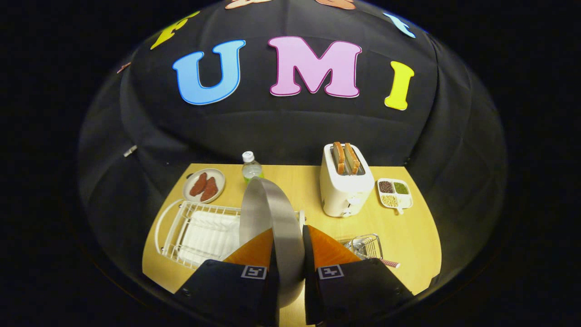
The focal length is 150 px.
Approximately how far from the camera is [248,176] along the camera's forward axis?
0.385 metres

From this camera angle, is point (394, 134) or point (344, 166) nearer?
point (344, 166)

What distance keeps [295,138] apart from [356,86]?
1.196 ft

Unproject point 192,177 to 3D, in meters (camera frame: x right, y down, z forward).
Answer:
(-0.429, 0.040, 0.519)

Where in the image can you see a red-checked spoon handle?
(390, 263)

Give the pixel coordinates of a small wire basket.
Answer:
[365,247]

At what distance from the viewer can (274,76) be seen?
42.1 cm

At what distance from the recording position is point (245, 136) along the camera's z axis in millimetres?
597

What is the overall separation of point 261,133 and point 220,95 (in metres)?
0.254

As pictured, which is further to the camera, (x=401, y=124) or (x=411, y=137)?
(x=411, y=137)

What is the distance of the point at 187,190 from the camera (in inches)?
18.47

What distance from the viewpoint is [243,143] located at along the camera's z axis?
24.34 inches

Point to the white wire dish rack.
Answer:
(181, 234)

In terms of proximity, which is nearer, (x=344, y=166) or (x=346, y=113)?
(x=344, y=166)

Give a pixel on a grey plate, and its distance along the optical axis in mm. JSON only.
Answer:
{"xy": [277, 222], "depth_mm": 107}

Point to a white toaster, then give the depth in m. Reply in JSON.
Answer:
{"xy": [345, 186], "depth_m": 0.339}

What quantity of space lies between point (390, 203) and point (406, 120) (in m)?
0.513

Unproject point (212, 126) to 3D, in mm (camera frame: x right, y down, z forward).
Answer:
(-349, -211, 544)

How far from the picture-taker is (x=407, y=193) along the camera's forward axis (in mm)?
461

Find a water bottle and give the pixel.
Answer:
(251,168)

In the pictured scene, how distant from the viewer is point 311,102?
50.7 cm

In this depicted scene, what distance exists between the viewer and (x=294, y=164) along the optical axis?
28.59 inches

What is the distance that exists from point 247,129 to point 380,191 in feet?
1.943
